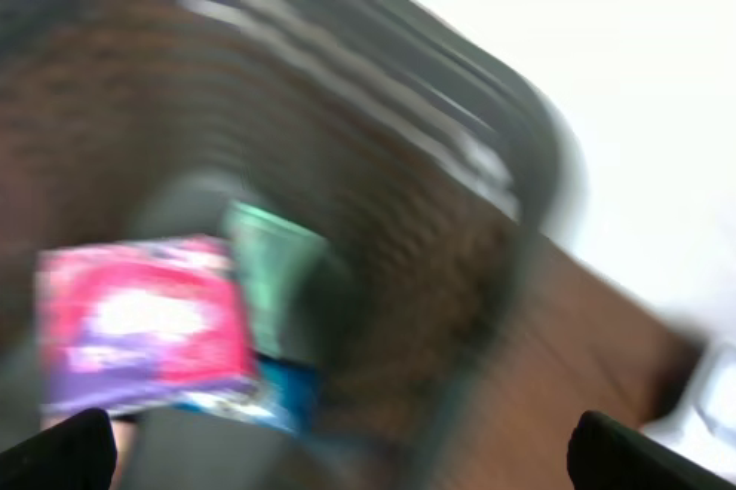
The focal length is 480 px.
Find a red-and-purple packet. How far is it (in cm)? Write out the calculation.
Location: (143, 321)
Opposite edges: (136, 243), (150, 406)
Size in the image = √((150 - 136)² + (406 - 243)²) = 164 px
Real size ≈ 12.2 cm
Distance from the camera = focal length · real size / size in the image = 480 · 12.2 / 164 = 35.7 cm
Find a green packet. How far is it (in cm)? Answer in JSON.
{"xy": [278, 250], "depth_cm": 45.1}
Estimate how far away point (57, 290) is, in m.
0.342
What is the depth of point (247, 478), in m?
0.394
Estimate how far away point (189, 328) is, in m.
0.347
